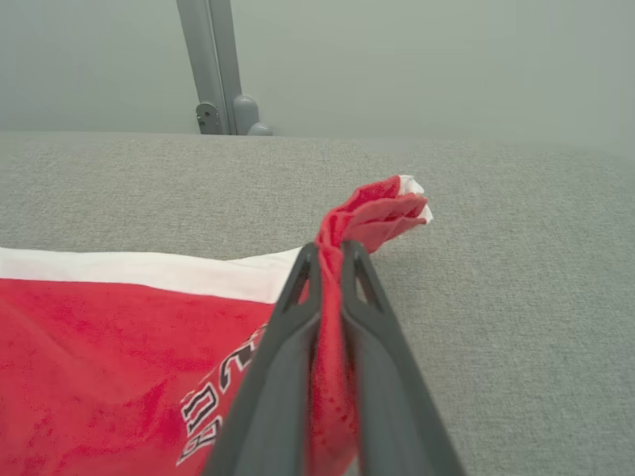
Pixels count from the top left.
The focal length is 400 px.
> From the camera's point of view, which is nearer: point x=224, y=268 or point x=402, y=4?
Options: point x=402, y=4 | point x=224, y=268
point x=224, y=268
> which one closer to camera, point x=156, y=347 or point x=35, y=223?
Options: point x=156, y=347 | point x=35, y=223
point x=156, y=347
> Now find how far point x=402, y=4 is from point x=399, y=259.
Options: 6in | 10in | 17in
17in
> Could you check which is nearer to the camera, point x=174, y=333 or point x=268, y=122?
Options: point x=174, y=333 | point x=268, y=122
point x=174, y=333
